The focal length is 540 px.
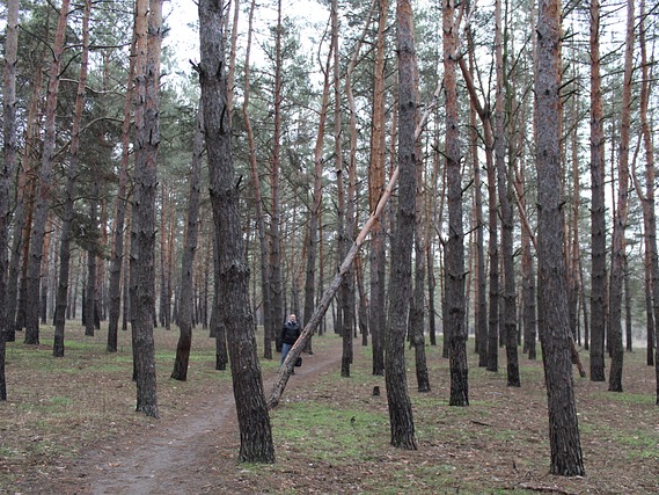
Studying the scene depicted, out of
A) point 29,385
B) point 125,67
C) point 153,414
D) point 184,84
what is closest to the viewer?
point 153,414

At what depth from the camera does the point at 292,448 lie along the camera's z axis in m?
7.48

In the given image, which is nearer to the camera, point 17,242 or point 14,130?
point 14,130

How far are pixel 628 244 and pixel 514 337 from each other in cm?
2515

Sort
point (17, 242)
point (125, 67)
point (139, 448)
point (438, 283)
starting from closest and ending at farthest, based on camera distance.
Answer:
point (139, 448) < point (17, 242) < point (125, 67) < point (438, 283)

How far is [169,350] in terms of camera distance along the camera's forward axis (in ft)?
71.1

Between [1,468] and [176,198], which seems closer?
[1,468]

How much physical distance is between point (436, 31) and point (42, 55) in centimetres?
1560

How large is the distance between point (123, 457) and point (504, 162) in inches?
478

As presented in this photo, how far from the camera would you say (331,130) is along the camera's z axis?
26703 millimetres

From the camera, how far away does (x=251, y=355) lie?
6.62 meters

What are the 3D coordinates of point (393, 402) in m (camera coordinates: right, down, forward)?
(0.92, 2.23, 7.83)

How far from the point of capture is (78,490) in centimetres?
562

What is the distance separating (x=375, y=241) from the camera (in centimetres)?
1652

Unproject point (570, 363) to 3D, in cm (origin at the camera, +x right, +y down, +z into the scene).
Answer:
(295, 142, 663)

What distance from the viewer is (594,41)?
14.7 meters

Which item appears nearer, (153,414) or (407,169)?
(407,169)

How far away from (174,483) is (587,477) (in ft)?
16.1

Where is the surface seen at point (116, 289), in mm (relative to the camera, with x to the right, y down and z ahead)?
(-7215, 1411, 18524)

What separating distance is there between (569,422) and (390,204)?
1919cm

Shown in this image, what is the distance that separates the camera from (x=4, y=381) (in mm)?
9442

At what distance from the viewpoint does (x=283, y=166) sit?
84.0ft

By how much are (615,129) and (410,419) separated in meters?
22.8
